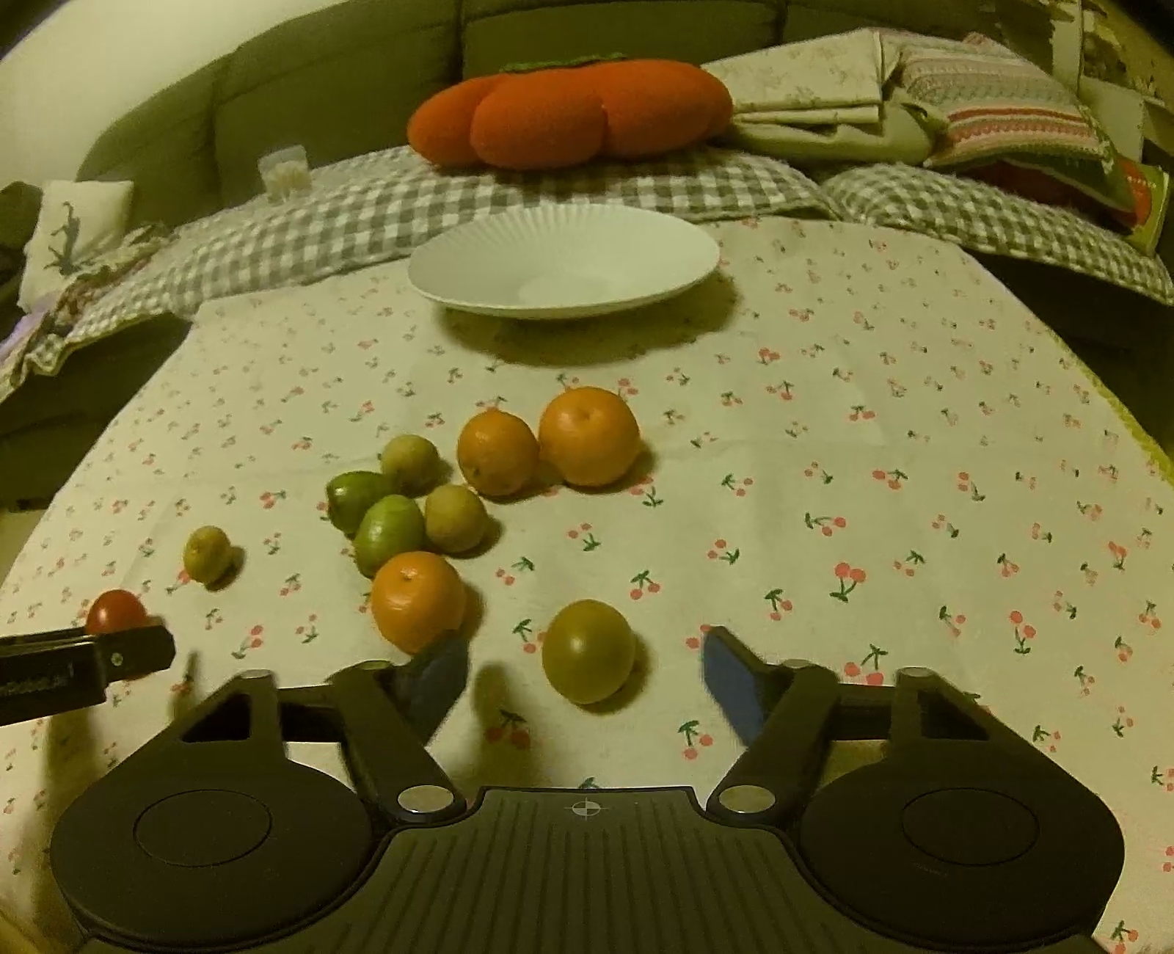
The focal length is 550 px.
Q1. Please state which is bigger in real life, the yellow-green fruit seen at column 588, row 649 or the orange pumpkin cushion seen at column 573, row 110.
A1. the orange pumpkin cushion

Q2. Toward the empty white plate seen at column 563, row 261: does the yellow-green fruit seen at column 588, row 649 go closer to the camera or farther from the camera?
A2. farther

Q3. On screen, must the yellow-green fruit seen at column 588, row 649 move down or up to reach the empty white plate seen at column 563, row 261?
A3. up

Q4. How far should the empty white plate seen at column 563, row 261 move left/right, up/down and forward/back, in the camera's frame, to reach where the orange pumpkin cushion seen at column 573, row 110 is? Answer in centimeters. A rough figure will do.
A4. right: 1 cm, up: 17 cm, forward: 1 cm

